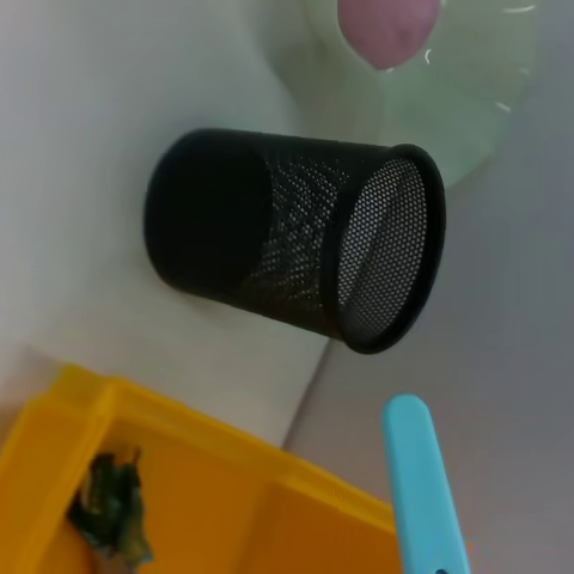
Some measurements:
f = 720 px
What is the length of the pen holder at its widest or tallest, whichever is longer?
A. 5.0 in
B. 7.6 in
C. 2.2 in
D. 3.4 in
A

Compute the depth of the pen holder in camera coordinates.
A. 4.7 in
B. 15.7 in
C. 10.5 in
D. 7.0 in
C

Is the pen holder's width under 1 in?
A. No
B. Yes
A

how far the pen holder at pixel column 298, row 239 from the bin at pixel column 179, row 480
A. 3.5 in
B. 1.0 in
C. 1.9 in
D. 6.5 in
D

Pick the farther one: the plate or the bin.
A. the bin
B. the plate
B

